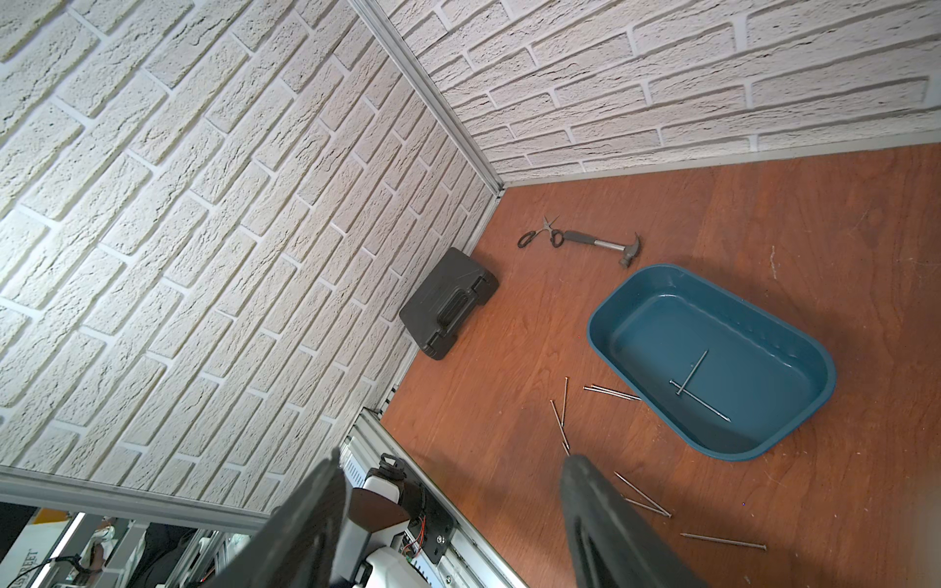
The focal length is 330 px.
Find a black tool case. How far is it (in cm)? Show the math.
Location: (458, 286)
Edge pixels: (416, 341), (477, 262)
Span in pixels = √((477 - 416)² + (341 - 262)²) = 100 px
Physical span ≈ 23.3 cm
Distance from the camera = focal length · physical span / span in pixels = 330 · 23.3 / 100 = 76.9 cm
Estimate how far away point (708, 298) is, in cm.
45.3
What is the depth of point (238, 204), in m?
0.650
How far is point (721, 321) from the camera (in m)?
0.456
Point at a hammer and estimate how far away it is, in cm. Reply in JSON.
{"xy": [573, 235], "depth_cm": 70.2}
